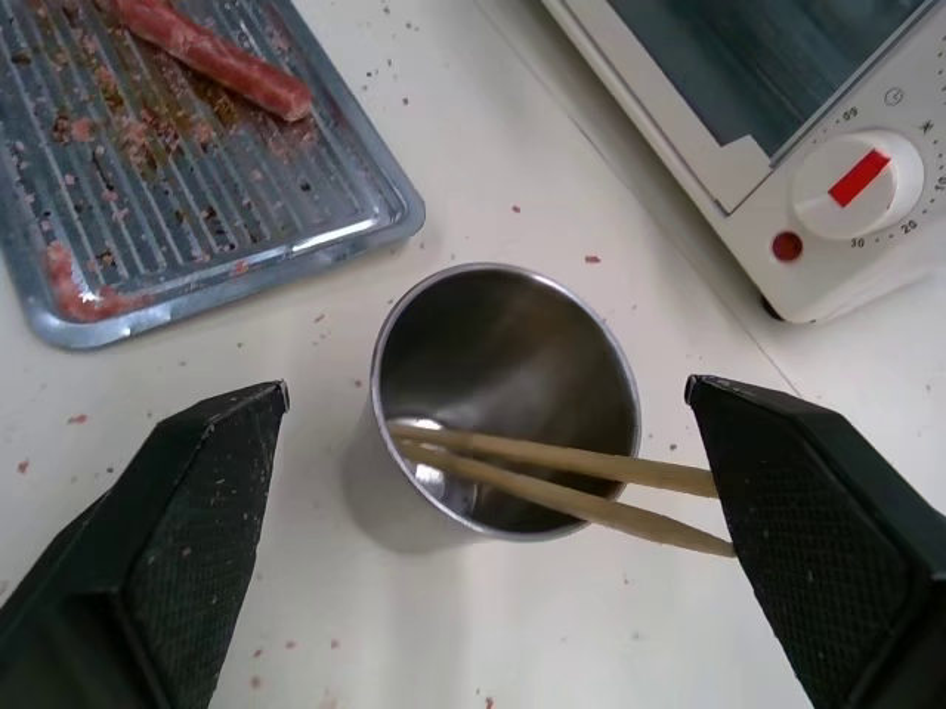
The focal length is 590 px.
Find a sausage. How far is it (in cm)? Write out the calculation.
Position in the image: (263, 84)
Edges: (201, 72), (220, 39)
Apparent size = sqrt((220 - 201)^2 + (72 - 39)^2) = 38 px
True size ≈ 1.6 cm
Distance from the camera = focal length * true size / apparent size = 590 * 1.6 / 38 = 24.8 cm
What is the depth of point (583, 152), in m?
0.320
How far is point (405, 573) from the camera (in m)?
0.190
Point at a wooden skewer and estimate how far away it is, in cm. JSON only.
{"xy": [602, 468], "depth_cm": 14.3}
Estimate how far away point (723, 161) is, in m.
0.282
